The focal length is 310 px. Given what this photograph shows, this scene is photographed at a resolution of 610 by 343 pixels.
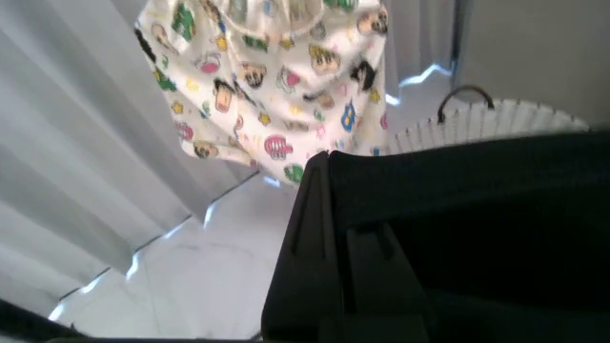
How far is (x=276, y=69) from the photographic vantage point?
18.91 inches

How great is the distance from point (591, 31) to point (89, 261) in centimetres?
210.9

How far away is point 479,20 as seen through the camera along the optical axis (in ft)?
4.210

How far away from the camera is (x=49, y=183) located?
42.37 inches

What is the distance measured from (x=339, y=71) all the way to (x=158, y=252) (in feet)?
4.188

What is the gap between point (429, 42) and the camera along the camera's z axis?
166.9 centimetres

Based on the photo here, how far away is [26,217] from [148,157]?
1.485 feet

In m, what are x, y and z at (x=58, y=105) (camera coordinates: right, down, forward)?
(-0.765, -0.215, 0.957)

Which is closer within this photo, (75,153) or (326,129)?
(326,129)

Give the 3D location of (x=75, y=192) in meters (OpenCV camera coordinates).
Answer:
(-0.851, 0.072, 1.147)

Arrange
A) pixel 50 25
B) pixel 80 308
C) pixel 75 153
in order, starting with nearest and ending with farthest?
pixel 50 25 < pixel 75 153 < pixel 80 308

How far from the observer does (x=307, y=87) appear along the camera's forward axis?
0.475 m

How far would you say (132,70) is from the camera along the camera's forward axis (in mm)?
1013

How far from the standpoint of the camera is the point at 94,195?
1195mm

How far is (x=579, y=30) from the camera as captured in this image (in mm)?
1045

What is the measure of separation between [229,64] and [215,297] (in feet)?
3.148

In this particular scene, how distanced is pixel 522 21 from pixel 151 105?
56.29 inches

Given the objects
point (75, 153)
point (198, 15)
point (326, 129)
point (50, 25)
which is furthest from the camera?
point (75, 153)

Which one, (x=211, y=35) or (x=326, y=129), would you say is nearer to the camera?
(x=211, y=35)

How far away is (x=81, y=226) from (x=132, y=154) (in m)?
0.370

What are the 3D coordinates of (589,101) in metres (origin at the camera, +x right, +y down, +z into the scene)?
(1.052, -0.266, 1.119)

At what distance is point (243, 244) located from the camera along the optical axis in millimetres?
1298

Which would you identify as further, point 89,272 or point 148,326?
point 89,272
